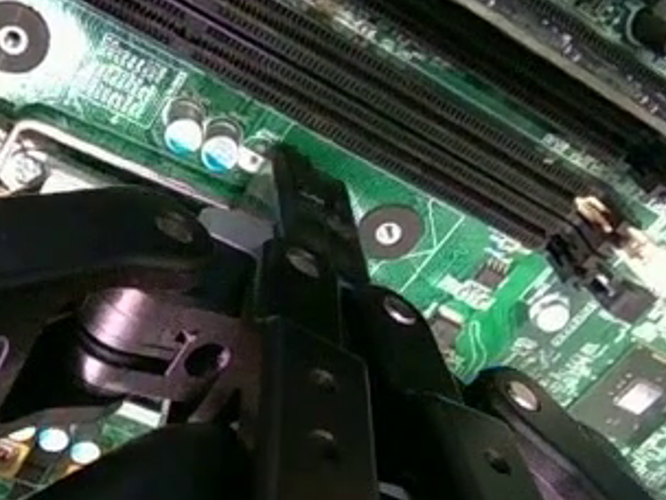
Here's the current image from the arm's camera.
pixel (185, 86) vs pixel (336, 330) farther: Pixel (185, 86)
dist pixel (336, 330) to pixel (404, 319): 0.8 inches
pixel (605, 62) camera distance: 5.0 inches
extra camera distance pixel (526, 152) compared to pixel (237, 316): 1.4 inches
